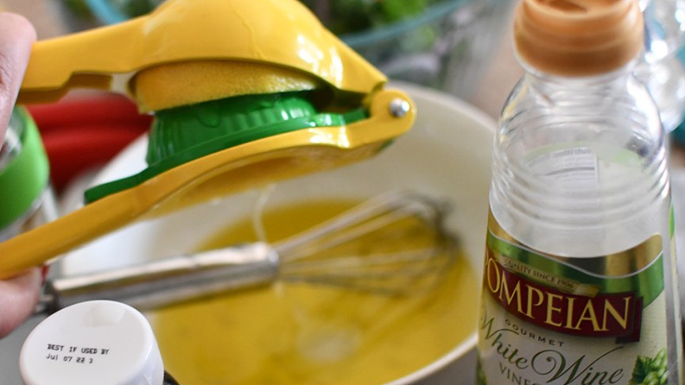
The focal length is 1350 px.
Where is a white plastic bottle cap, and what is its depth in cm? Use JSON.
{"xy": [91, 368], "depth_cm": 39.7}
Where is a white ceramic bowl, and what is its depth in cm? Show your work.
Pixel: (402, 167)
Edge pixels: (63, 274), (488, 185)
Size in the image = √((488 − 63)² + (274 − 185)²) = 434 px
Physical size ≈ 19.2 cm
Distance from the camera = focal length × physical size / size in the image = 1350 × 19.2 / 434 = 59.7 cm
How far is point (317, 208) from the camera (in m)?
0.64
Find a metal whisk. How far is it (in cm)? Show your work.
Pixel: (289, 260)
Edge pixels: (42, 299), (449, 235)
Size in the image = √((449 − 42)² + (299 − 235)²) = 412 px
Physical size ≈ 18.2 cm
Distance from the camera = focal length × physical size / size in the image = 1350 × 18.2 / 412 = 59.6 cm
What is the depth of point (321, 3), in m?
0.68
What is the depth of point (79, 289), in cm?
51.6
